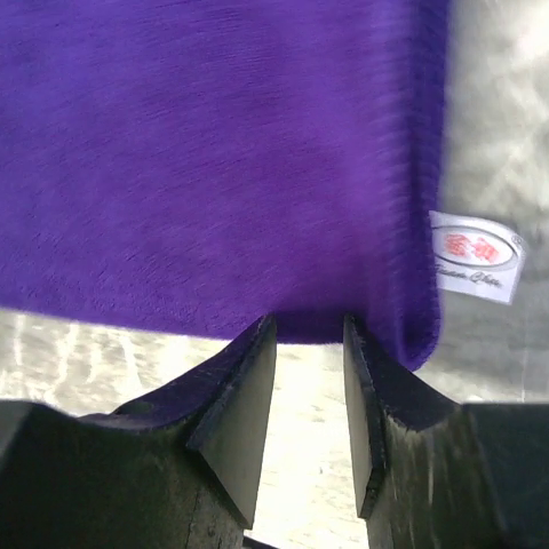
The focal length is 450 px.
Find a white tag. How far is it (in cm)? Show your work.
Position in the image: (479, 252)
Edge pixels: (434, 247), (521, 267)
Size in pixels = √((521 − 434)² + (267 − 247)²) = 89 px
Physical size ≈ 2.5 cm
Distance from the camera = focal length × physical size ÷ size in pixels = 450 × 2.5 ÷ 89 = 12.6 cm
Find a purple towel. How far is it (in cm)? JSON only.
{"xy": [182, 166], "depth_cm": 14.3}
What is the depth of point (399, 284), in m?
0.14
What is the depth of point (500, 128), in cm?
11.5
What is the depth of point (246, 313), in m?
0.16
